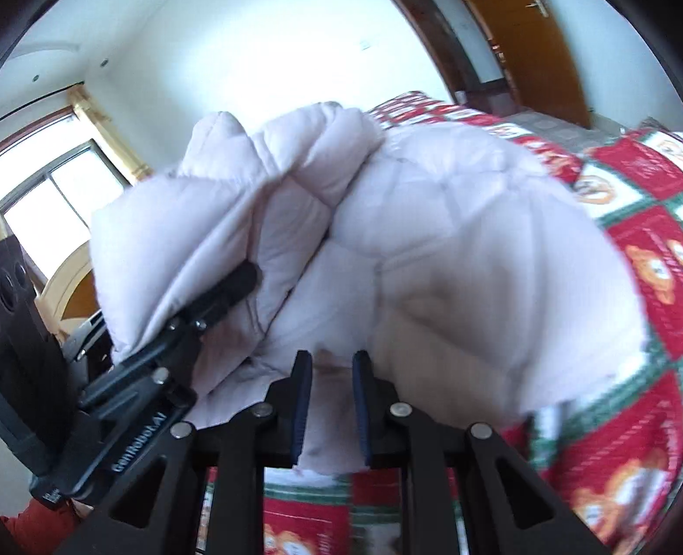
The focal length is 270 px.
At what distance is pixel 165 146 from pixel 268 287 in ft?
8.939

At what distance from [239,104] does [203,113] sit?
0.350 metres

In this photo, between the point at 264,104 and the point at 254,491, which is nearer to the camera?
the point at 254,491

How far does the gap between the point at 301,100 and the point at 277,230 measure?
2168 millimetres

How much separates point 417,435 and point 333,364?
0.183 ft

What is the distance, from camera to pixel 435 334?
0.103m

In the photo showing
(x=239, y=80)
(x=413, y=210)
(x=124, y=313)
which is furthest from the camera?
(x=239, y=80)

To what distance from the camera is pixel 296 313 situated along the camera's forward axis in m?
0.128

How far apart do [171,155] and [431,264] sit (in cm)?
274.8

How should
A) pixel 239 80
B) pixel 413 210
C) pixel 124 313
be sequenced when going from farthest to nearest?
pixel 239 80
pixel 413 210
pixel 124 313

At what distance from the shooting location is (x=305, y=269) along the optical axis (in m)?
0.138

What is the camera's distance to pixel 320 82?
167.0cm

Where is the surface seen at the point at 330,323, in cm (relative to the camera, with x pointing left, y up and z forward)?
(0.5, -2.1, 11.9)

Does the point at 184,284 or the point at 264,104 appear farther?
the point at 264,104

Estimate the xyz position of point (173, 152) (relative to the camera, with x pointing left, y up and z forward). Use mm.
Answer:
(1565, 1208, 1966)

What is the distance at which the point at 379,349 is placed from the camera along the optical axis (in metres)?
0.105

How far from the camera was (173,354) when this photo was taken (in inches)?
3.45

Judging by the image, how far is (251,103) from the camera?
175.8 cm

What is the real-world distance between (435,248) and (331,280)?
0.051 meters

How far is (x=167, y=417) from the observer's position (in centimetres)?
7.8

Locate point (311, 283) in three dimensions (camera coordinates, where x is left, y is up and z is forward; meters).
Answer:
(0.015, -0.003, 0.132)

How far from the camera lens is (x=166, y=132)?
5.979ft

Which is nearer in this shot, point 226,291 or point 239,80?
point 226,291
